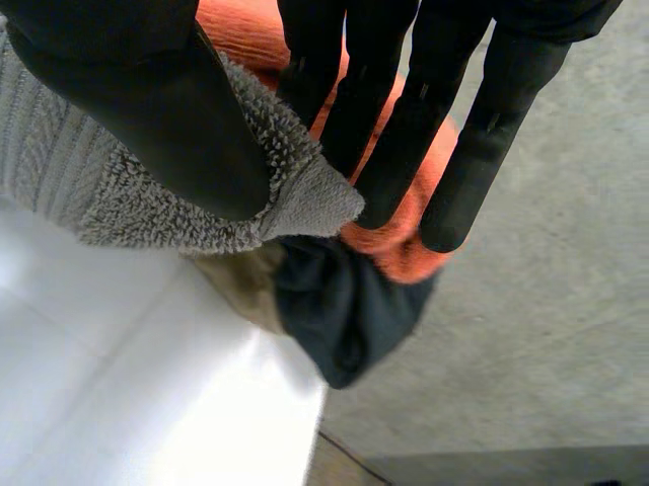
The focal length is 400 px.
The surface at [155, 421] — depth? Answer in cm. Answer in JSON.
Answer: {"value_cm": 18.2}
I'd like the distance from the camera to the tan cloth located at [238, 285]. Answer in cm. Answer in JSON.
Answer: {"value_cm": 24.2}
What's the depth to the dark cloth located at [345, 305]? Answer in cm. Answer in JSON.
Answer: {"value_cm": 19.9}
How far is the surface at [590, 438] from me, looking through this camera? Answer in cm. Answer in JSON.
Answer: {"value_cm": 93.7}
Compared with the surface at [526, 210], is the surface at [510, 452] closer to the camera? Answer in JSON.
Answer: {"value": false}
